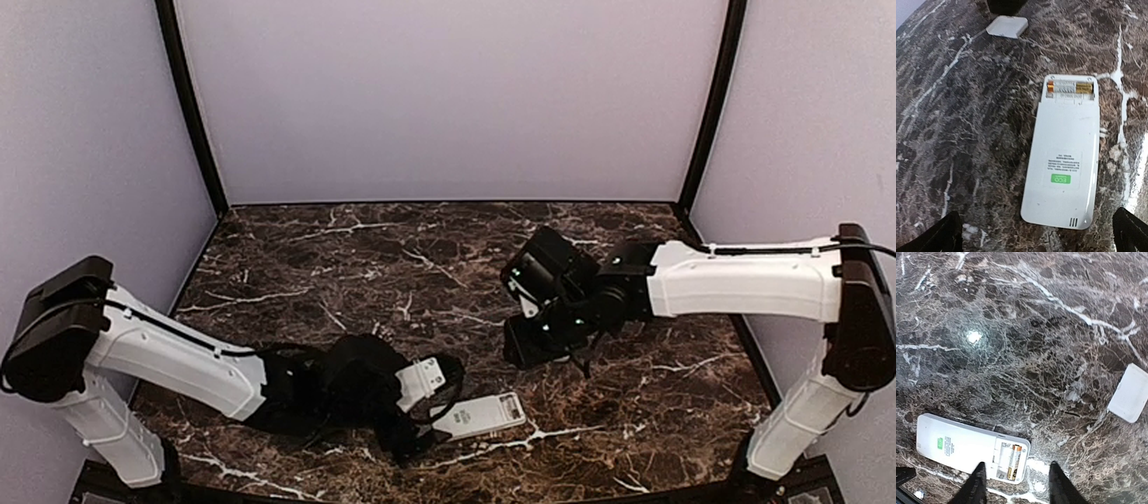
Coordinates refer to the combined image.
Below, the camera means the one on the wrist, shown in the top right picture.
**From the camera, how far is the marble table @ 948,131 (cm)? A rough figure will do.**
19

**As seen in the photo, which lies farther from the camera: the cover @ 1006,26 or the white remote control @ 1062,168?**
cover

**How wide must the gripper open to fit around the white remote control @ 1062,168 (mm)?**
54

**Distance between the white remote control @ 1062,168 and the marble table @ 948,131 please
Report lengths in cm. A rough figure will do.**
13

